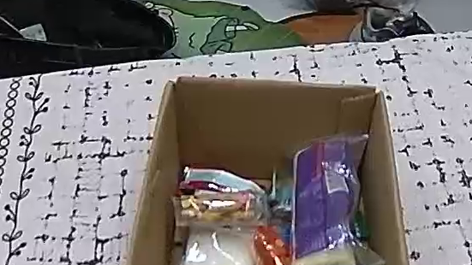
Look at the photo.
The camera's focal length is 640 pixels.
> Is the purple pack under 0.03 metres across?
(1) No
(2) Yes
(1) No
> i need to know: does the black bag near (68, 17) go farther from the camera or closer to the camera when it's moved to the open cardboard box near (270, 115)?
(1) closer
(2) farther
(1) closer
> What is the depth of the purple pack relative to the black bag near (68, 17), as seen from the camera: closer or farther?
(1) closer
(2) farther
(1) closer
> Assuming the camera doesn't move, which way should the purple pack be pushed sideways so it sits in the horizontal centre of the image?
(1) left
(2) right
(1) left
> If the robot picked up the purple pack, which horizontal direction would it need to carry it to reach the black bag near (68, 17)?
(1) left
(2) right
(1) left
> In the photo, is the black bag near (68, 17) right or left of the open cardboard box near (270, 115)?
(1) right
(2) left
(2) left
